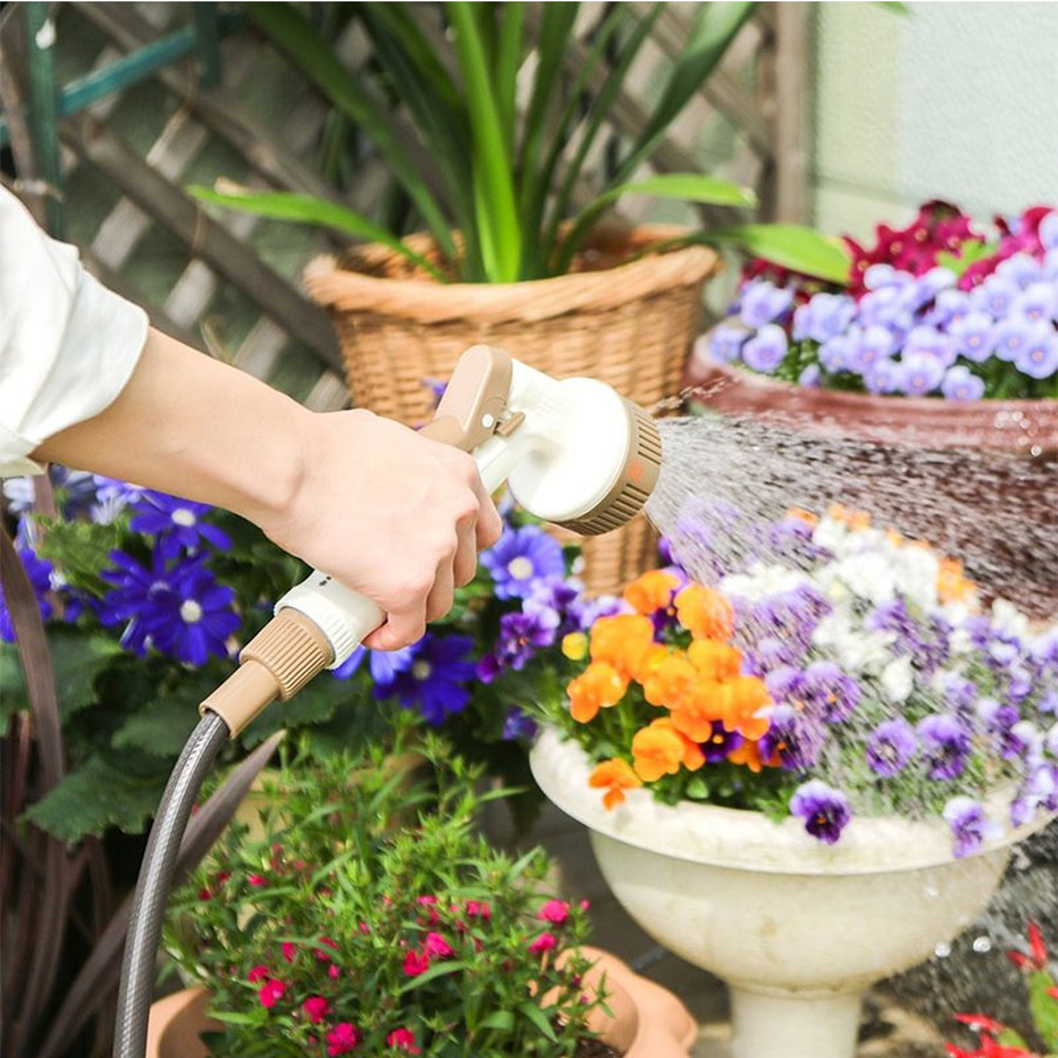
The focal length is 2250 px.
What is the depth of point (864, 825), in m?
1.190
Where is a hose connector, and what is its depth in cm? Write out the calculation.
Position in the image: (270, 669)
Endpoints: (218, 716), (318, 626)
Span in pixels = √((318 − 218)² + (716 − 626)²) = 135 px
True span ≈ 5.0 cm
Distance = focal length × true span ÷ span in pixels = 2250 × 5.0 ÷ 135 = 83.3 cm
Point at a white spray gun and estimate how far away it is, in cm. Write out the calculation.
Position in the image: (511, 445)
Endpoints: (201, 710), (614, 393)
Span in pixels = √((614 − 201)² + (710 − 393)²) = 521 px
True span ≈ 22.1 cm
Distance = focal length × true span ÷ span in pixels = 2250 × 22.1 ÷ 521 = 95.4 cm
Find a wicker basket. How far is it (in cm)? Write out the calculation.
Position in the image: (532, 325)
Endpoints: (314, 298), (687, 353)
Span in pixels = √((687 − 314)² + (353 − 298)²) = 377 px
True span ≈ 30.3 cm
Distance = focal length × true span ÷ span in pixels = 2250 × 30.3 ÷ 377 = 180.8 cm
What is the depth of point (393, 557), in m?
0.869
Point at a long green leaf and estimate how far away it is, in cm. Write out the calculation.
Position in the image: (308, 216)
Endpoints: (189, 187), (443, 277)
Span in pixels = √((443 − 189)² + (277 − 187)²) = 269 px
True span ≈ 21.9 cm
Distance = focal length × true span ÷ span in pixels = 2250 × 21.9 ÷ 269 = 183.2 cm
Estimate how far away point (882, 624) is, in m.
1.253
